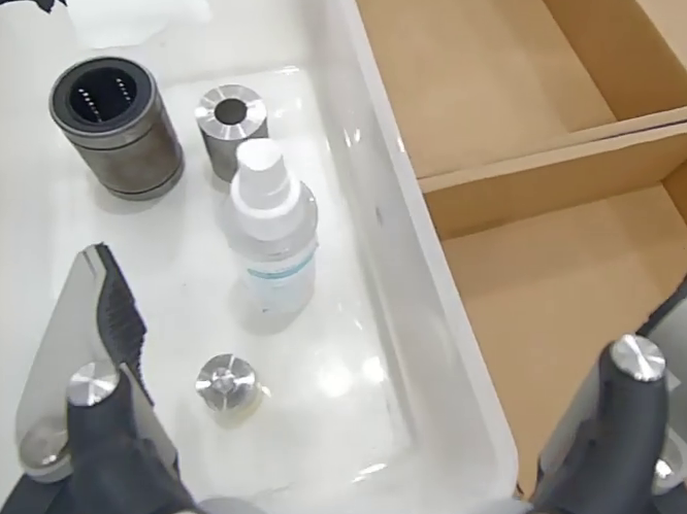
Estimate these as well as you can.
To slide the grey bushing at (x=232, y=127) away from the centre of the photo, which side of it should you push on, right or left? right
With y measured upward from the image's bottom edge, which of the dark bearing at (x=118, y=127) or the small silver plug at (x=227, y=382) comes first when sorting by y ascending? the small silver plug
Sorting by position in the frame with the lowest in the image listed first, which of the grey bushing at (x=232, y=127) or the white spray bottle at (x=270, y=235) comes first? the white spray bottle
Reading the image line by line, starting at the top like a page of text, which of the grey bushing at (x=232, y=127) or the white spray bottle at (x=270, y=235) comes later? the white spray bottle
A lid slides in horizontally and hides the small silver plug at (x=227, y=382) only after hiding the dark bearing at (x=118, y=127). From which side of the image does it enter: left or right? left
